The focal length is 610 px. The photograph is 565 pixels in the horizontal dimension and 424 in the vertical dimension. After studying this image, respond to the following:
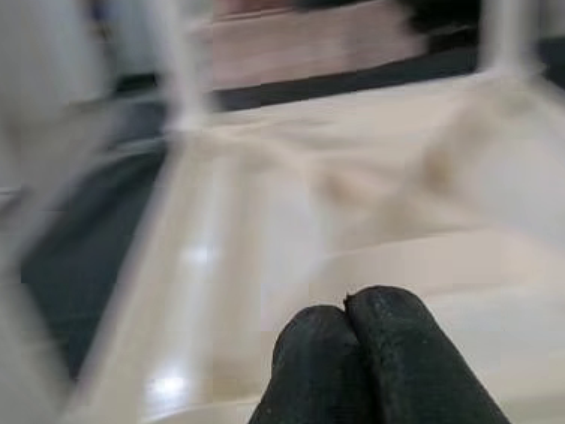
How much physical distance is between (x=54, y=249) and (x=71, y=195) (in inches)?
4.41

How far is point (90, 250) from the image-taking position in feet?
1.472

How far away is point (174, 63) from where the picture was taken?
0.588 meters

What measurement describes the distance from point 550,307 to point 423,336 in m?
0.235

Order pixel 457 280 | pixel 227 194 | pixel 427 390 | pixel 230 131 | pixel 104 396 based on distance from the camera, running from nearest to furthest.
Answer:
pixel 427 390 → pixel 104 396 → pixel 457 280 → pixel 227 194 → pixel 230 131

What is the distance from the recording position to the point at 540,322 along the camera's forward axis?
275 millimetres

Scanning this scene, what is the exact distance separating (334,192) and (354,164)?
0.046 meters

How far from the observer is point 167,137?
0.672m

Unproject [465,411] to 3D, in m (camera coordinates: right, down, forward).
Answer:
(0.020, 0.021, 0.064)

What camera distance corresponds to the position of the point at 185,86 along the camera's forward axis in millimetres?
597

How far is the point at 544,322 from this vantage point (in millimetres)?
274

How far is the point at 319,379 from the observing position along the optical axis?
0.069 metres

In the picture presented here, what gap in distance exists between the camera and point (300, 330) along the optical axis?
0.083 metres

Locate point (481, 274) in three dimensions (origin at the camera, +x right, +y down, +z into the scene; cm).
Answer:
(10.4, 3.2, 31.1)

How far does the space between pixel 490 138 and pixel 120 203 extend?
0.312 metres

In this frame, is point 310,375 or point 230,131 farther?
point 230,131

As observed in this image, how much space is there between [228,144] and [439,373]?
51.5cm

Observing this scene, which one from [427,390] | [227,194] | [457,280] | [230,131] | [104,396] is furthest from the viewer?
[230,131]

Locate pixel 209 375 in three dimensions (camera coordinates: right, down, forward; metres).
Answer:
(-0.032, 0.071, 0.264)

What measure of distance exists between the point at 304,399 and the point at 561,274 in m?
0.264

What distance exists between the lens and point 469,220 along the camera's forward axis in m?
0.358

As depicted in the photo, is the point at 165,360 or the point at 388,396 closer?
the point at 388,396
